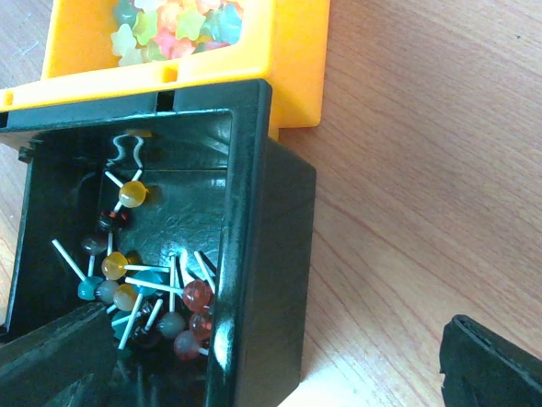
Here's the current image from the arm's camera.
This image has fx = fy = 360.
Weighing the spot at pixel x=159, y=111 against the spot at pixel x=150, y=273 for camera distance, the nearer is the spot at pixel x=159, y=111.
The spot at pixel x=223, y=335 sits 10 centimeters from the camera.
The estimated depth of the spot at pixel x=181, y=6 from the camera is 21 centimeters.
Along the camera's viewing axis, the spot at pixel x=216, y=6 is 20 centimeters out.
